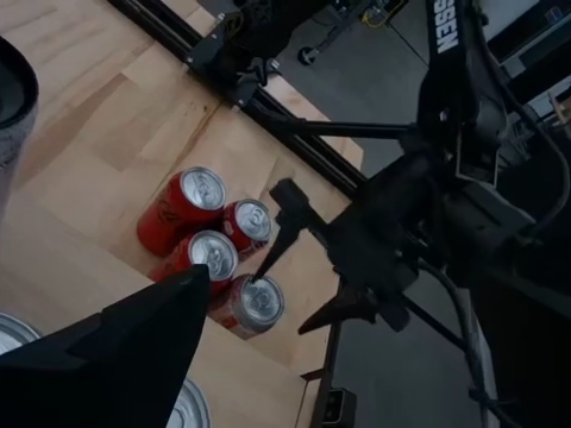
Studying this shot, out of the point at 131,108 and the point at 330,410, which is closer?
the point at 330,410

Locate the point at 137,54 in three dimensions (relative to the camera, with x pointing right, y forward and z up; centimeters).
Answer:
(-23.4, 62.7, 25.5)

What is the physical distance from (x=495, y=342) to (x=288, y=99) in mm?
784

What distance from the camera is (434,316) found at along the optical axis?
2246mm

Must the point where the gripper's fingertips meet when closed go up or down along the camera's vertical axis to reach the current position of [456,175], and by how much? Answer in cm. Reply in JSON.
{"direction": "up", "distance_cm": 5.3}

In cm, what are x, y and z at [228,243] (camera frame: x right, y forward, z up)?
(-5.8, 40.8, -3.1)

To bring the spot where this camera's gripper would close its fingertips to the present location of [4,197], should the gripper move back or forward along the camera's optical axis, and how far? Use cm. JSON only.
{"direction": "forward", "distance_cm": 7.9}

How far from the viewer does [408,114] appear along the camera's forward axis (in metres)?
3.394

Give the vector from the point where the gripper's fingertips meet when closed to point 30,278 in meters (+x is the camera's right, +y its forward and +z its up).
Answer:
(-0.187, 0.157, -0.023)

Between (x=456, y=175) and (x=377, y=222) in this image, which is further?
(x=377, y=222)

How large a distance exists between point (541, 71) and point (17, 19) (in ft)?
2.381

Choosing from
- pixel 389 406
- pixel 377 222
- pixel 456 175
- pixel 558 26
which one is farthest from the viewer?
pixel 558 26

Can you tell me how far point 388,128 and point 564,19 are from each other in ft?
15.625

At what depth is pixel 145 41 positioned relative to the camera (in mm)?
651

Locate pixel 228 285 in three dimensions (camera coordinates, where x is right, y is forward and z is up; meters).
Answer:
(-0.057, 0.397, -0.074)

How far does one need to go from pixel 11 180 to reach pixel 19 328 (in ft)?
0.234

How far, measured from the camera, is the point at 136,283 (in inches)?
12.07

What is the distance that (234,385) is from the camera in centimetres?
31.5

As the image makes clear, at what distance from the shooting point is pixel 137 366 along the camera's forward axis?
2.82 inches

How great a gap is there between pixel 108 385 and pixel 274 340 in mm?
491

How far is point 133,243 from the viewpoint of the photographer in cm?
47.6

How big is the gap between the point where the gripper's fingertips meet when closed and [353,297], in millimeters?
272

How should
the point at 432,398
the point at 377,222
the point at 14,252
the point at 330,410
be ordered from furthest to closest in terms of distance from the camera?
the point at 432,398 → the point at 330,410 → the point at 377,222 → the point at 14,252

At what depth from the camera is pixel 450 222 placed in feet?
1.028

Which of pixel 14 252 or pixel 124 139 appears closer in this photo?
pixel 14 252

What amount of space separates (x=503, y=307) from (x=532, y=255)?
261 millimetres

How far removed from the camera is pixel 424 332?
2.105 meters
